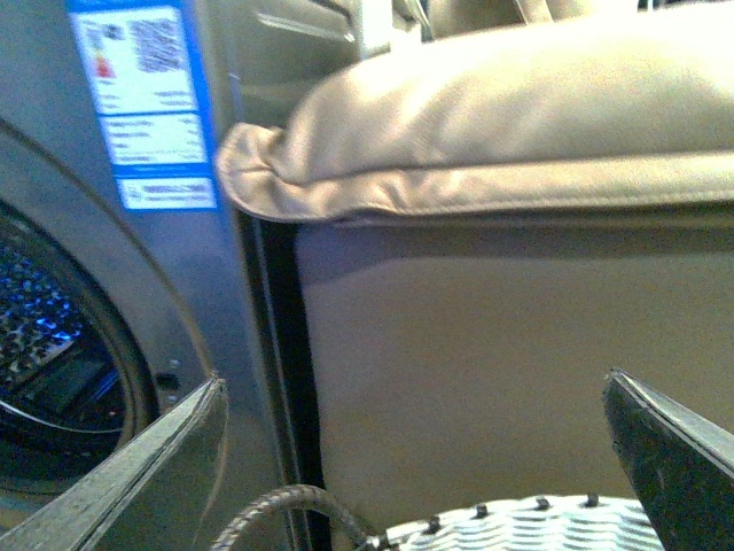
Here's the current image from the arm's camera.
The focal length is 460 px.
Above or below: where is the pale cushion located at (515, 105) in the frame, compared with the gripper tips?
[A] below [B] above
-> [B] above
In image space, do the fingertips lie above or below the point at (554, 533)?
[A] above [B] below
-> [A] above
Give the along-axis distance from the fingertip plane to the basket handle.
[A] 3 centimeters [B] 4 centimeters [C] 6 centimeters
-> [C] 6 centimeters
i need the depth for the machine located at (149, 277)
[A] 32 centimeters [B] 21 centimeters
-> [A] 32 centimeters
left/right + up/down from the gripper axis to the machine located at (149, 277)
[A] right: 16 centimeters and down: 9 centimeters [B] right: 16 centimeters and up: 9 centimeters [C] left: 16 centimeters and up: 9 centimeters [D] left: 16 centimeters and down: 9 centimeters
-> [D] left: 16 centimeters and down: 9 centimeters
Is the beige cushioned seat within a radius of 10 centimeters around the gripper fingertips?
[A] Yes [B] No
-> [B] No
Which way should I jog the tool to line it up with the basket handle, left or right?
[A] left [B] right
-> [A] left
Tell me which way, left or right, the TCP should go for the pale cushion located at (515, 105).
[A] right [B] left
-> [A] right
